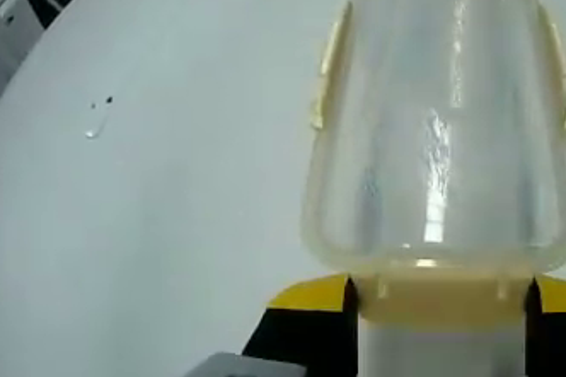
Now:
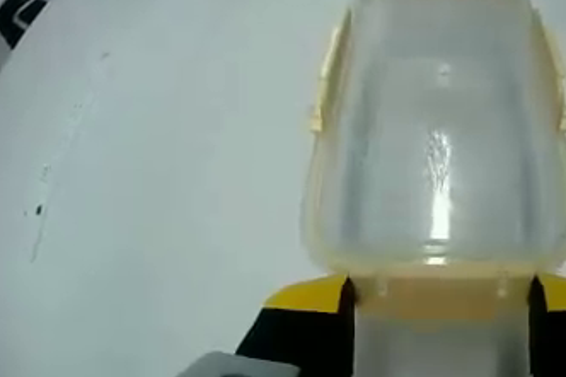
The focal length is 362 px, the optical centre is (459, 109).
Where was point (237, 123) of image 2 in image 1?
[299, 28]
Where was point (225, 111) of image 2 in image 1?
[289, 23]
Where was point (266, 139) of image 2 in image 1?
[321, 35]
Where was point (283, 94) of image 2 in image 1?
[334, 12]
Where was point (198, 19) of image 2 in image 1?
out of view
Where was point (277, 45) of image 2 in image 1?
out of view
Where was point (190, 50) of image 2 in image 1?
out of view
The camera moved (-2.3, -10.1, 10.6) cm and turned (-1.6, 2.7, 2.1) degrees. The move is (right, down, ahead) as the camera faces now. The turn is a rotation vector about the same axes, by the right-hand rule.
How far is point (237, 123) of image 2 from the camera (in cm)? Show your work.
Match in image 1: (299, 28)
Lens distortion: too large to triangulate
Depth by eye ≈ 23.8 cm
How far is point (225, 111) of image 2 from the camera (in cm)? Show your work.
Match in image 1: (289, 23)
Lens distortion: too large to triangulate
Depth by eye ≈ 24.5 cm
